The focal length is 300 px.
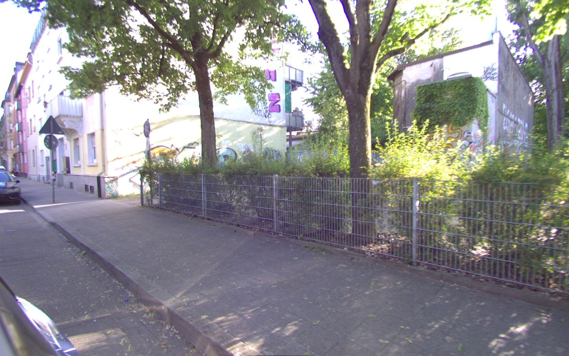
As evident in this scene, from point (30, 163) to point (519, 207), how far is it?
43.0 metres

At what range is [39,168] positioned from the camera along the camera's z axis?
27.4m

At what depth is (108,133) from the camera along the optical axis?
41.9 ft

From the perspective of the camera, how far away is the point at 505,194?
372cm

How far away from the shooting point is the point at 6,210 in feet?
39.2

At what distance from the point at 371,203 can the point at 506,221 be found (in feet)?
5.71

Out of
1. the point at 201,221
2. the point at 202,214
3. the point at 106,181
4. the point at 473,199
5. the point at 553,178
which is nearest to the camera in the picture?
the point at 553,178

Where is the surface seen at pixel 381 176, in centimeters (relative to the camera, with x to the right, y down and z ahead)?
(154, -1, 449)

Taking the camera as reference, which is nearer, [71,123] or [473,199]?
[473,199]

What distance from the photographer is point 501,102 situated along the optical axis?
1705 cm

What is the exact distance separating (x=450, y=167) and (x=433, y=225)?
35.1 inches

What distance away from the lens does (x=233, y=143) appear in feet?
57.0

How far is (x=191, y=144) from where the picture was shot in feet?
50.8

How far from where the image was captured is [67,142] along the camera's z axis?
58.3 feet

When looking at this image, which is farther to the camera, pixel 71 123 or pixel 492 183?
pixel 71 123

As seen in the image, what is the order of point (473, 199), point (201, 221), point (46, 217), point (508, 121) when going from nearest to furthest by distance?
point (473, 199) < point (201, 221) < point (46, 217) < point (508, 121)

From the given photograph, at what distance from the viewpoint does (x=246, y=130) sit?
1806 cm

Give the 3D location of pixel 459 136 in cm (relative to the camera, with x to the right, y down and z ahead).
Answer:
(770, -167, 1270)

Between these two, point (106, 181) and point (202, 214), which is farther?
point (106, 181)

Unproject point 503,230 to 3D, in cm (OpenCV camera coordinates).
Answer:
(254, 59, 336)

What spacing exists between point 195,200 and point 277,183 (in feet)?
10.5

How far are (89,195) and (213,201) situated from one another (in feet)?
34.0

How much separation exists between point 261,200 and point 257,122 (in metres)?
13.7
